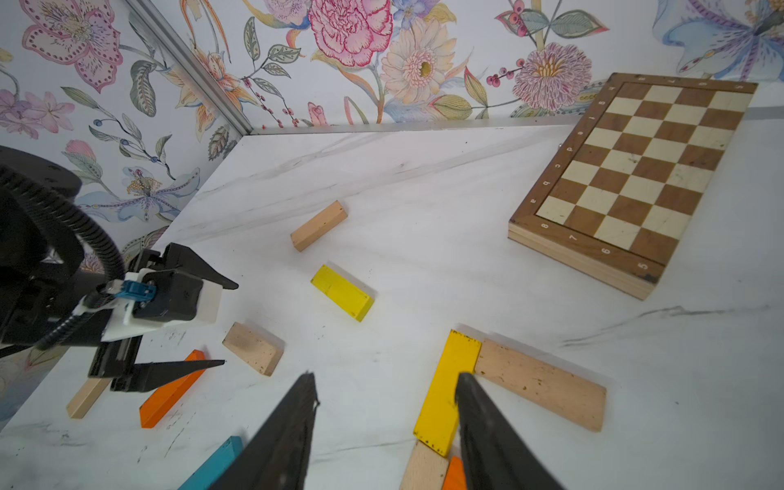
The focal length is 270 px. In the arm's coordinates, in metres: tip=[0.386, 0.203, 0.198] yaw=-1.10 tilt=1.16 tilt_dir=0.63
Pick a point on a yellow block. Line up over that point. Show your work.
Yellow block: pixel (437, 424)
Going straight down, the gripper lands at: (458, 435)
Gap right in the picture ~ -0.016 m
Gap up in the picture ~ 0.007 m
Picture right, in the arm's axes = (cos(yaw), sin(yaw)) = (cos(-1.10), sin(-1.10)) = (0.454, -0.891)
Picture up, in the arm's axes = (-sin(yaw), cos(yaw)) = (0.891, 0.454)
Move = gap right * picture right + gap up * picture up = -0.016 * (0.454, -0.891) + 0.007 * (0.891, 0.454) = (-0.001, 0.017) m
New position = tip + move = (0.386, 0.203) + (-0.001, 0.017) = (0.385, 0.220) m
Length of the move = sqrt((-0.001)**2 + 0.017**2) = 0.017 m
Lined up to begin with (within 0.02 m)? 0.017 < 0.02, so yes
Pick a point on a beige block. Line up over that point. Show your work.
Beige block: pixel (254, 349)
Going straight down, the gripper lands at: (458, 435)
Gap right in the picture ~ -0.230 m
Gap up in the picture ~ 0.083 m
Picture right, in the arm's axes = (cos(yaw), sin(yaw)) = (cos(-1.10), sin(-1.10)) = (0.454, -0.891)
Picture up, in the arm's axes = (-sin(yaw), cos(yaw)) = (0.891, 0.454)
Move = gap right * picture right + gap up * picture up = -0.230 * (0.454, -0.891) + 0.083 * (0.891, 0.454) = (-0.030, 0.243) m
New position = tip + move = (0.386, 0.203) + (-0.030, 0.243) = (0.356, 0.446) m
Length of the move = sqrt((-0.030)**2 + 0.243**2) = 0.245 m
Lined up to begin with (within 0.02 m)? 0.245 >= 0.02, so no
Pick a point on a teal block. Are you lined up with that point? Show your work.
Teal block: pixel (232, 443)
Going straight down, the gripper lands at: (458, 435)
Gap right in the picture ~ -0.230 m
Gap up in the picture ~ -0.003 m
Picture right, in the arm's axes = (cos(yaw), sin(yaw)) = (cos(-1.10), sin(-1.10)) = (0.454, -0.891)
Picture up, in the arm's axes = (-sin(yaw), cos(yaw)) = (0.891, 0.454)
Move = gap right * picture right + gap up * picture up = -0.230 * (0.454, -0.891) + (-0.003) * (0.891, 0.454) = (-0.107, 0.204) m
New position = tip + move = (0.386, 0.203) + (-0.107, 0.204) = (0.279, 0.407) m
Length of the move = sqrt((-0.107)**2 + 0.204**2) = 0.230 m
Lined up (within 0.02 m)? 0.230 >= 0.02, so no
